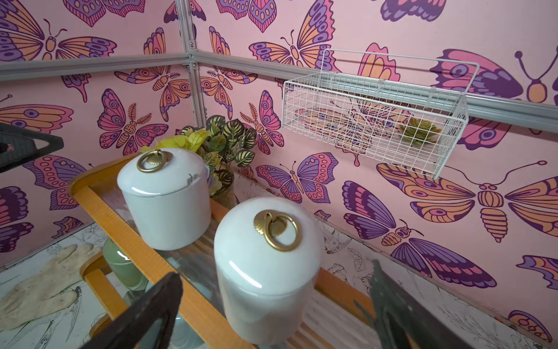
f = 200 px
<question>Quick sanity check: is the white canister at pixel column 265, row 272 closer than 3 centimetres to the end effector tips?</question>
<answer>Yes.</answer>
